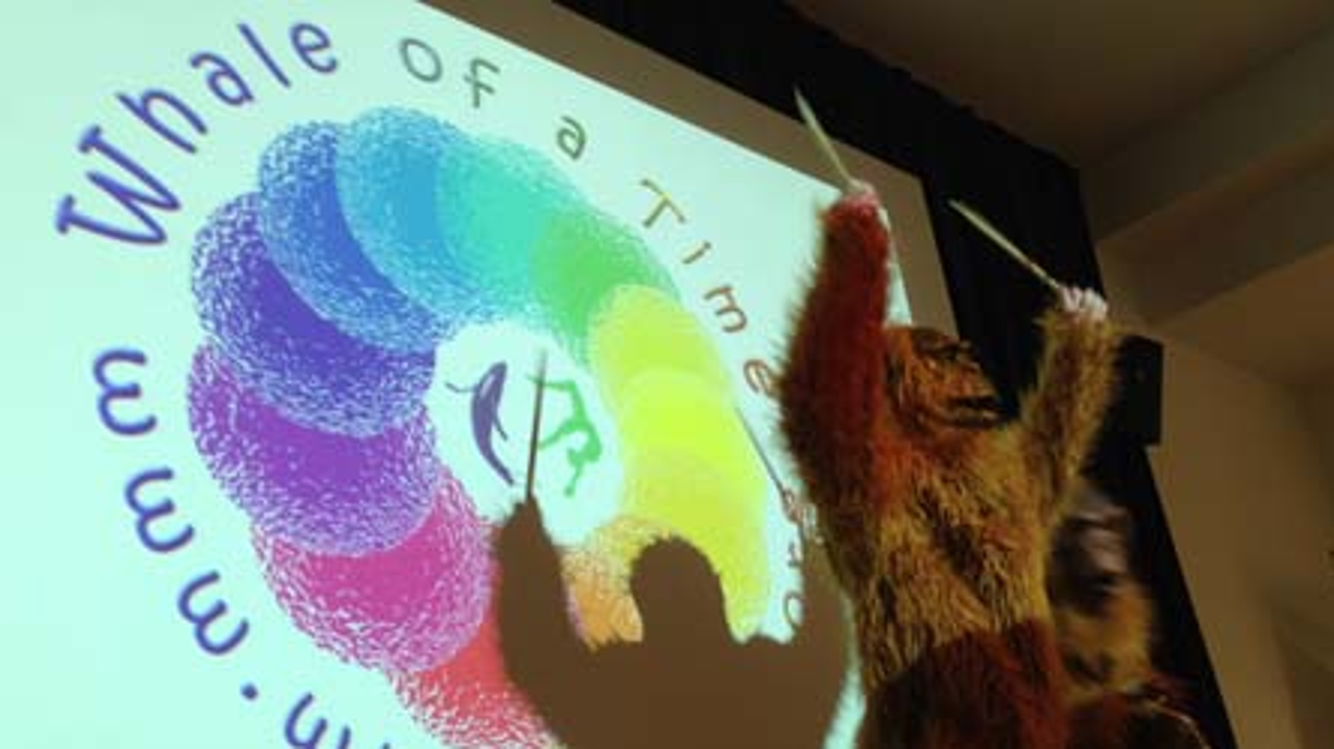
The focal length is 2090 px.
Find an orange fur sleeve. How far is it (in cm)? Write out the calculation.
Pixel: (843, 364)
Edge pixels: (834, 510), (852, 196)
Size in the image = sqrt((852 - 834)^2 + (510 - 196)^2) = 315 px
Real size: about 62.2 cm
Depth = focal length * real size / size in the image = 2090 * 62.2 / 315 = 412.7 cm
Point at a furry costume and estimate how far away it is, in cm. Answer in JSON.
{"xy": [1119, 687], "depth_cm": 440.6}
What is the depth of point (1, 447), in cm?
362.1
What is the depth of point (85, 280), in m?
3.809
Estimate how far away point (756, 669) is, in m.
4.861
